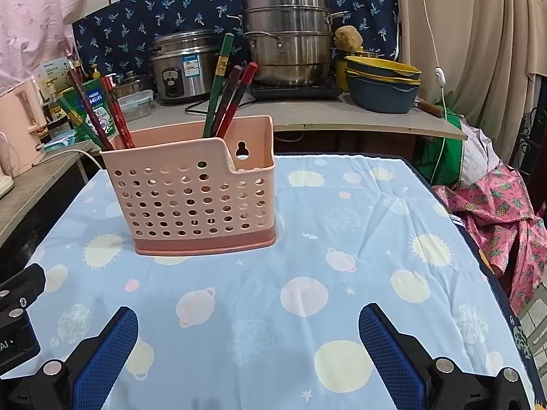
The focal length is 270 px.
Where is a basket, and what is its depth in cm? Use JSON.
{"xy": [189, 193], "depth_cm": 28.2}
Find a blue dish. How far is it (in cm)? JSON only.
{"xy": [374, 96], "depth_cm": 63.3}
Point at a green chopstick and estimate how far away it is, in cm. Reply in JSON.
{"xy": [219, 80], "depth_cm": 20.9}
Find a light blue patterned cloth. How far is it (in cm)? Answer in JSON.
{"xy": [248, 397], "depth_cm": 19.9}
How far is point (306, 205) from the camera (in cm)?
39.0
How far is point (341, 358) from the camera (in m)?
0.217
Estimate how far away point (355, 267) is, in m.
0.291
